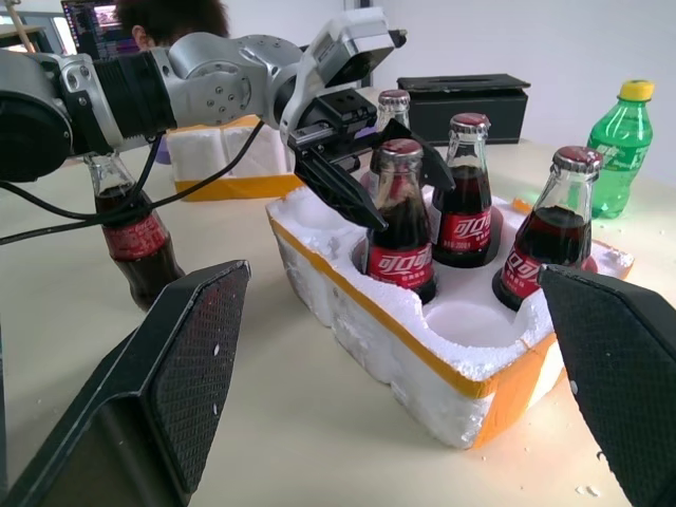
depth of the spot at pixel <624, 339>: 70 millimetres
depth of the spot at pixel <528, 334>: 236 millimetres
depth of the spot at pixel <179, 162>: 558 millimetres
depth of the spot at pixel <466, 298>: 316 millimetres
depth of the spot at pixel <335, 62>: 256 millimetres
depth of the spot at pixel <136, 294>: 389 millimetres
